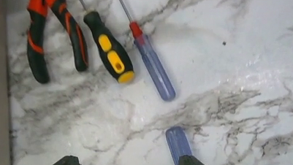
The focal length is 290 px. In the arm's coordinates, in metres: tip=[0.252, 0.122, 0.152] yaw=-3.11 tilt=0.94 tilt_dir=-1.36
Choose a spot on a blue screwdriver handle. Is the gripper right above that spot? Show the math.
Blue screwdriver handle: at (177, 146)
Spot straight below the gripper: (168, 150)
Error right in the picture ≈ 0.010 m
Error up in the picture ≈ 0.005 m
Picture right, in the arm's axes = (cos(yaw), sin(yaw)) = (cos(-3.11), sin(-3.11)) = (-1.000, -0.032)
Picture up, in the arm's axes = (-sin(yaw), cos(yaw)) = (0.032, -1.000)
Move = error right × picture right + error up × picture up = 0.010 × (-1.000, -0.032) + 0.005 × (0.032, -1.000) = (-0.010, -0.005) m
Goal = tip + move = (0.252, 0.122) + (-0.010, -0.005) = (0.242, 0.117) m
Distance to move = √((-0.010)² + (-0.005)²) = 0.011 m
Lined up (within 0.02 m)? 0.011 < 0.02, so yes
